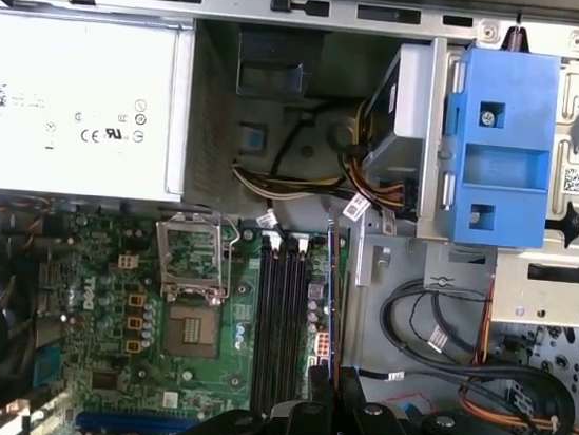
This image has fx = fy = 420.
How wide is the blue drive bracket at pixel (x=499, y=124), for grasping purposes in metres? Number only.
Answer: 0.044
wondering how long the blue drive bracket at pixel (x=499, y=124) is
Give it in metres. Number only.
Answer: 0.081
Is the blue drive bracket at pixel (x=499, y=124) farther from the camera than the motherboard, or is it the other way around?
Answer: motherboard
